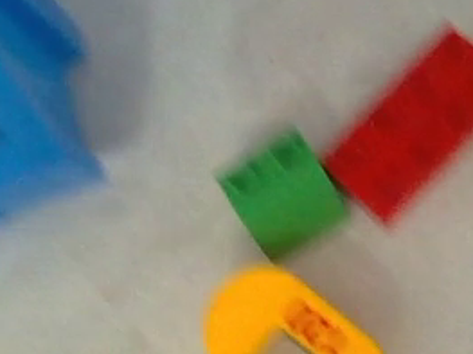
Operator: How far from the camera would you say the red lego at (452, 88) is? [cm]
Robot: 22.9 centimeters
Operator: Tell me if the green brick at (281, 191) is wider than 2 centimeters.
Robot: yes
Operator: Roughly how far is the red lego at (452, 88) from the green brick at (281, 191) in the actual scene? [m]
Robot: 0.065 meters
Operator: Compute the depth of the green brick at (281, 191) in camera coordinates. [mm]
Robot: 227 millimeters
